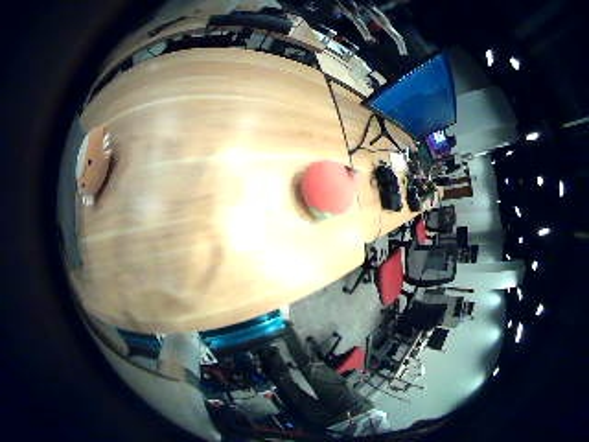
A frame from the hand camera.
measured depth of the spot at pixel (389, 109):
44.1 centimetres
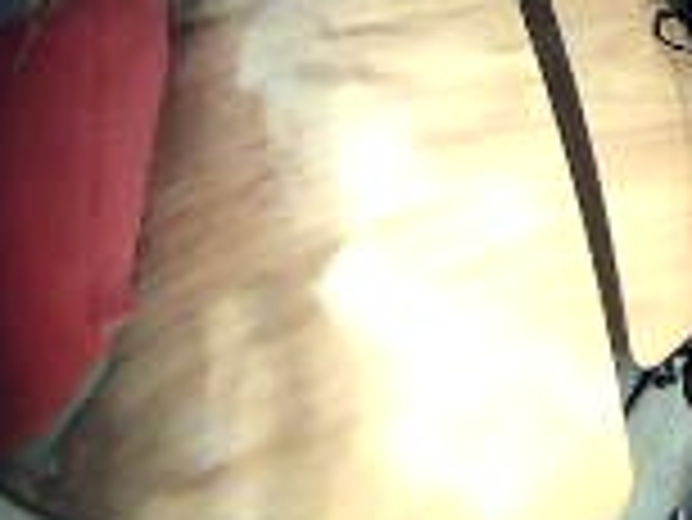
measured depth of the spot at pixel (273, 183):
8.7 centimetres
